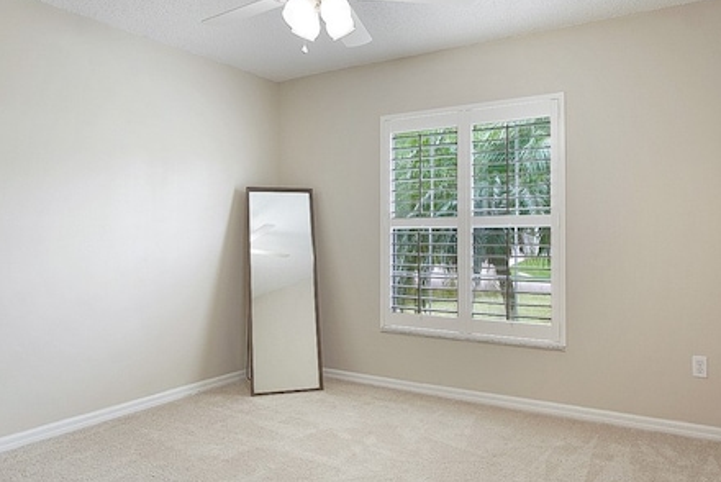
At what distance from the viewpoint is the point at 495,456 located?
289cm

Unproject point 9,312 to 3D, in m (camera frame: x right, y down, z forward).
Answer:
(-1.88, 0.38, 3.07)

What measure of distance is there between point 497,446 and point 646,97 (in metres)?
2.16

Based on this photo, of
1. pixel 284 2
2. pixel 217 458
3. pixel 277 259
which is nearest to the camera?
pixel 284 2

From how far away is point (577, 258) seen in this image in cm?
345

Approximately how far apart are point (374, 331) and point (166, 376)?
1514 millimetres

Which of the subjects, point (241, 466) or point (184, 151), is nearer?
point (241, 466)

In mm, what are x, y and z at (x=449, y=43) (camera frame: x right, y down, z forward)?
(619, -1368, 3816)

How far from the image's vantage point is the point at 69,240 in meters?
3.36

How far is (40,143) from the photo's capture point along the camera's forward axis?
319 cm

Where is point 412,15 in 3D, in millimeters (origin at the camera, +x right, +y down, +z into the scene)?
(311, -1354, 3312)

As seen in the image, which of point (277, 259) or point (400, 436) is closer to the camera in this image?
point (400, 436)

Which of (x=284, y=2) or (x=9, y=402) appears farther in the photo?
(x=9, y=402)

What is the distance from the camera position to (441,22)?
342cm

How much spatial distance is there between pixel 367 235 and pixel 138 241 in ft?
5.38

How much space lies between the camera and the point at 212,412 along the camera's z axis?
366 centimetres

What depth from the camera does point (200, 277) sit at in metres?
4.20

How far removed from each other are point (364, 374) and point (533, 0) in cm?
285

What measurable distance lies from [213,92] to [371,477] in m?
2.98

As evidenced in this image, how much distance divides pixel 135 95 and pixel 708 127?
3494mm

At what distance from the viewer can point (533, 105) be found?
3.58 metres

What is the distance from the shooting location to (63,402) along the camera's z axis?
10.9ft

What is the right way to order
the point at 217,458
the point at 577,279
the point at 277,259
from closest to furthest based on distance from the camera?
1. the point at 217,458
2. the point at 577,279
3. the point at 277,259
